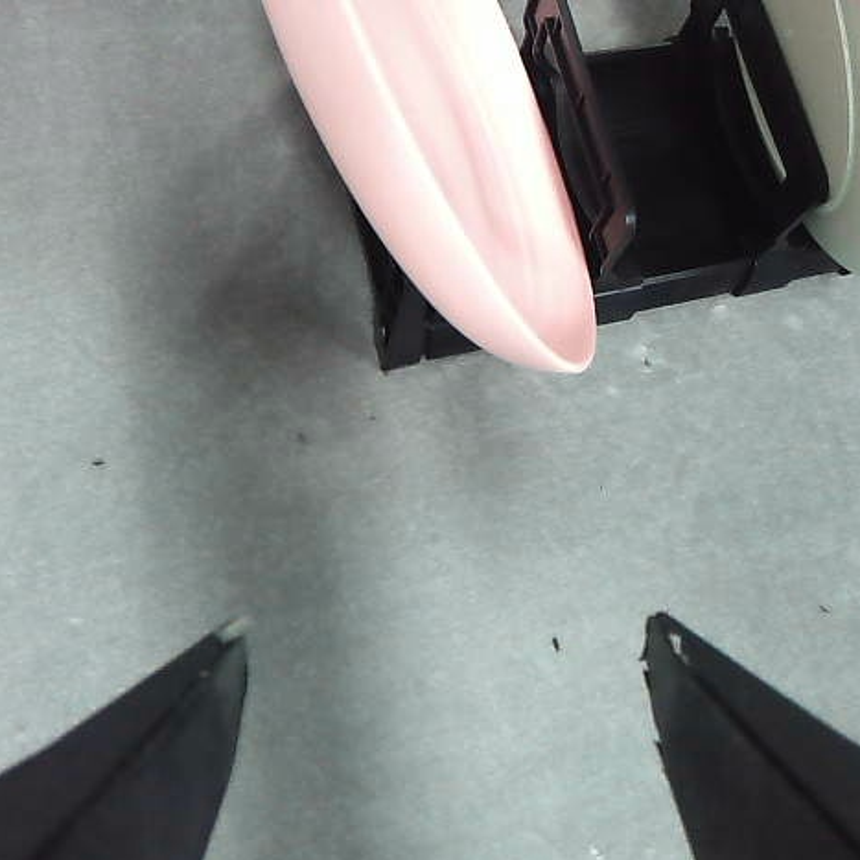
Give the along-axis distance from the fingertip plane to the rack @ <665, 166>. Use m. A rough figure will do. 0.28 metres ahead.
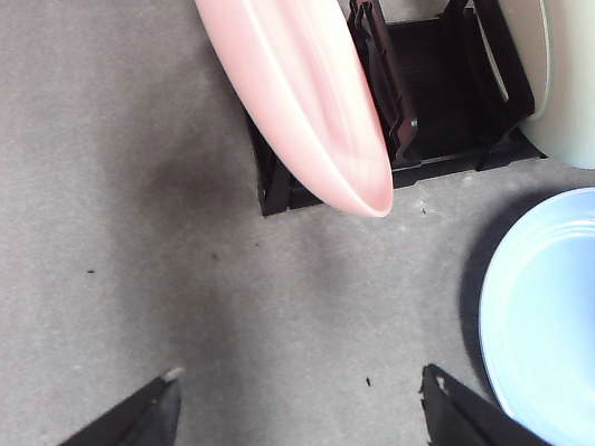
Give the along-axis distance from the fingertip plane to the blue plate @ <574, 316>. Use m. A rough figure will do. 0.21 metres ahead.
